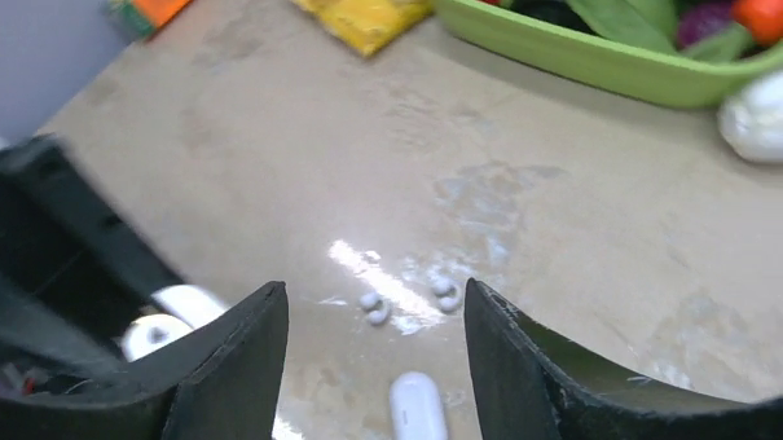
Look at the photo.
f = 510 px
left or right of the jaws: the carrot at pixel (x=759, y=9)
right

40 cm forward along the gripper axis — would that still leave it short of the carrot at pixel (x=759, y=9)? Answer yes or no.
no

